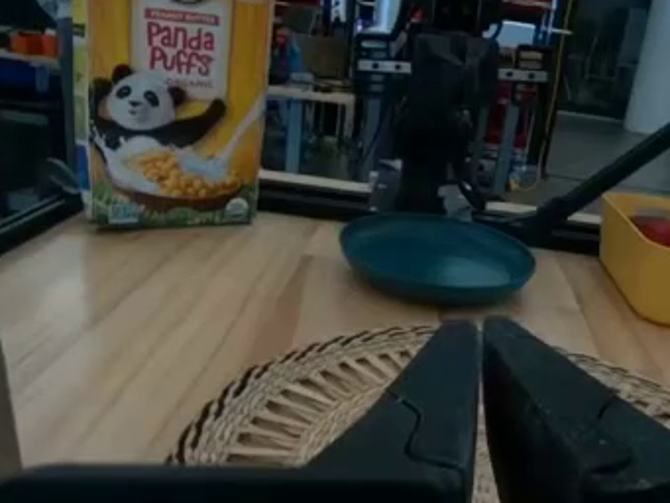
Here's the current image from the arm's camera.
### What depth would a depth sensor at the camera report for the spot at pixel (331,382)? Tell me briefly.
44 cm from the camera.

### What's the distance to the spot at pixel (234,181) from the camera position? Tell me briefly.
About 66 cm.

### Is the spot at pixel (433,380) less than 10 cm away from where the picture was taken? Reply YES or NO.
YES

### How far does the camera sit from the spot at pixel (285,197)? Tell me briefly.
81 cm.

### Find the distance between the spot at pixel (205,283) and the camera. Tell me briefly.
The camera is 58 cm from the spot at pixel (205,283).

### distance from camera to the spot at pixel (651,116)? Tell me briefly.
The depth is 489 cm.

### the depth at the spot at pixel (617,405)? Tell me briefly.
Around 7 cm.

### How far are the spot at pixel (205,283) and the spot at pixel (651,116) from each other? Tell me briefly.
Best guess: 522 cm.

